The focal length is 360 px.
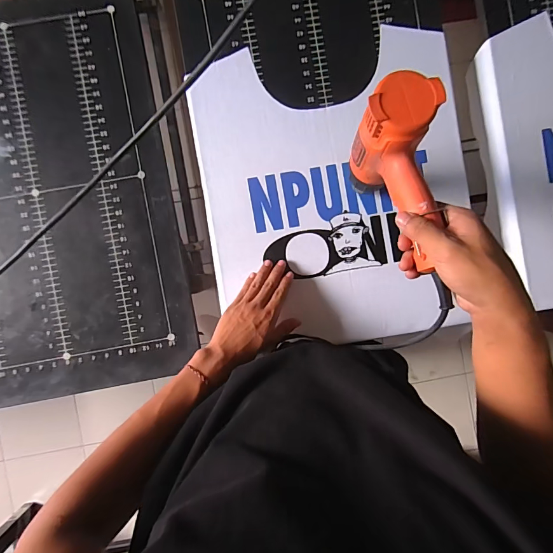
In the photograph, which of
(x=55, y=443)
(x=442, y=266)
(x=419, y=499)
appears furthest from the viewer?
(x=55, y=443)

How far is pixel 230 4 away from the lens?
1.783ft

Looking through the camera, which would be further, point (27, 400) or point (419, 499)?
point (27, 400)

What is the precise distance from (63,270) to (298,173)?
15.29 inches

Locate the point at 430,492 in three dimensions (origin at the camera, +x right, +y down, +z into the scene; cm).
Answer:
(10.1, 14.2, 23.4)

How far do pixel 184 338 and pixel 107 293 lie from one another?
135mm

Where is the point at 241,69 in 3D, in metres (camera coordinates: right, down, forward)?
(-0.053, -0.316, 0.544)

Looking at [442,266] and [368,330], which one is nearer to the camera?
[442,266]

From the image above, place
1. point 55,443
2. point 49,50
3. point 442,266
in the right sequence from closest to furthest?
point 442,266 → point 49,50 → point 55,443

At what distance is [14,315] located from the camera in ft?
1.77

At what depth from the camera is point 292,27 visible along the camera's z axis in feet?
1.79

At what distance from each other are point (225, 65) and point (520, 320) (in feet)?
1.70

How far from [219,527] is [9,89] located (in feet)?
2.14

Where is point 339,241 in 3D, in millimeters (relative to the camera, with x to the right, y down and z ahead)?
(97, -54, 552)

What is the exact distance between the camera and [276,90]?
54.5 centimetres

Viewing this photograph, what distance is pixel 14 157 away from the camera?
0.54 meters

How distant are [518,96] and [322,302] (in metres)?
0.44

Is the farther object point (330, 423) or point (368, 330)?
point (368, 330)

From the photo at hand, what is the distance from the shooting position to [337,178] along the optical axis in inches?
21.68

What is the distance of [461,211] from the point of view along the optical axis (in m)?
0.33

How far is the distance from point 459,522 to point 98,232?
21.52 inches

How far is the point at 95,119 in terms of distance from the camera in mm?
540

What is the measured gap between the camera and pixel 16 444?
1.55 m
